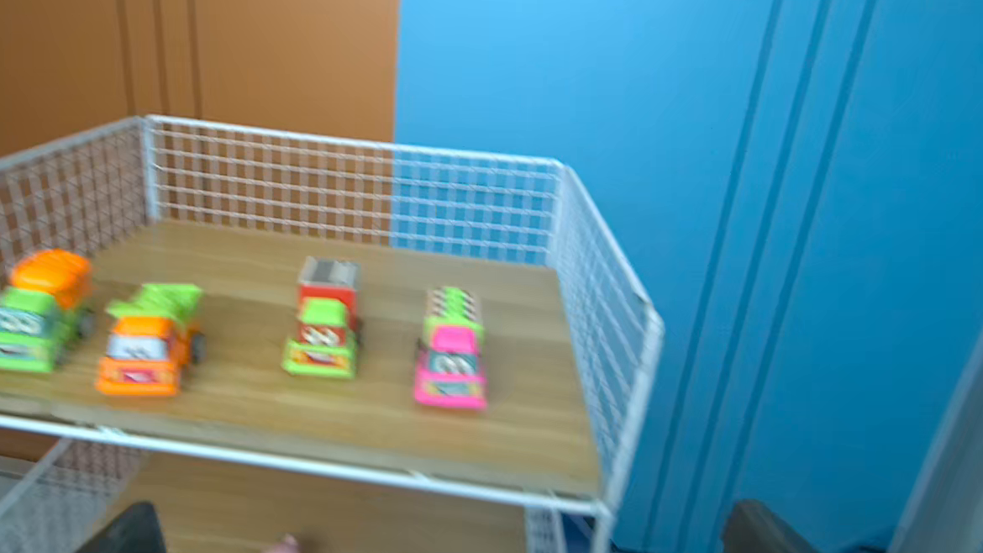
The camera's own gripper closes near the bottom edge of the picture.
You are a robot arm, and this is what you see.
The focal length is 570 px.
the green car seen at (39, 322) horizontal side vs hand: left
end effector tip to the orange-topped car seen at (156, 339) distance: 18.3 cm
